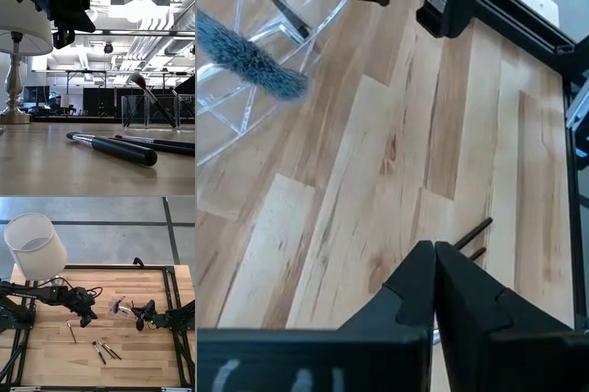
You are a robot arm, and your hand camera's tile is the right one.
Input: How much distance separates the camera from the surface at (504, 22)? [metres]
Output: 0.507 m
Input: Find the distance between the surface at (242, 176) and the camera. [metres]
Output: 0.282 m
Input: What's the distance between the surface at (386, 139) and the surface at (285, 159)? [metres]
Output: 0.104 m
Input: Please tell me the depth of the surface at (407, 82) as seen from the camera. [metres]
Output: 0.401 m
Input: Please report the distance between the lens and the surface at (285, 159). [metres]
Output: 0.303 m
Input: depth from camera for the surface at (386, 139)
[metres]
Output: 0.359 m
